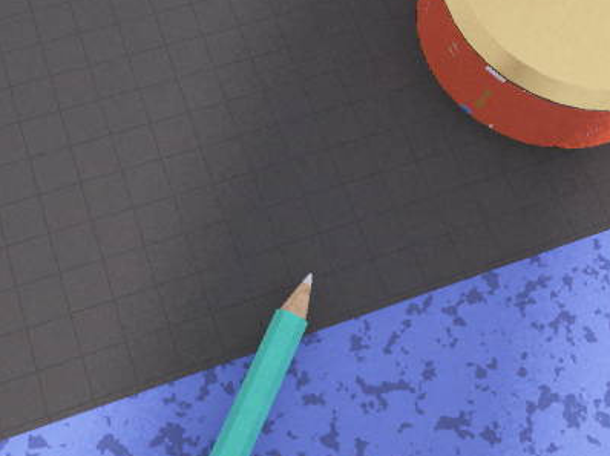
### I want to know how far the can at (569, 5) is from the camera. [millimetres]
207 millimetres

### How far is the can at (569, 5) from the pencil at (249, 410)? [millimetres]
141 millimetres

### Depth estimate for the pencil at (249, 410), please. [millimetres]
192 millimetres

### dist the spot at pixel (34, 172) to the spot at pixel (203, 381)? [millimetres]
78 millimetres

### What's the z-distance of the spot at pixel (57, 363) from the camera? [millimetres]
199 millimetres

### What is the depth value of the spot at pixel (203, 381)? [millimetres]
202 millimetres

### I'd like the distance from the camera to the spot at pixel (173, 55). [millimetres]
229 millimetres

### So how far away from us is the spot at pixel (34, 172) in this picture? [millimetres]
214 millimetres

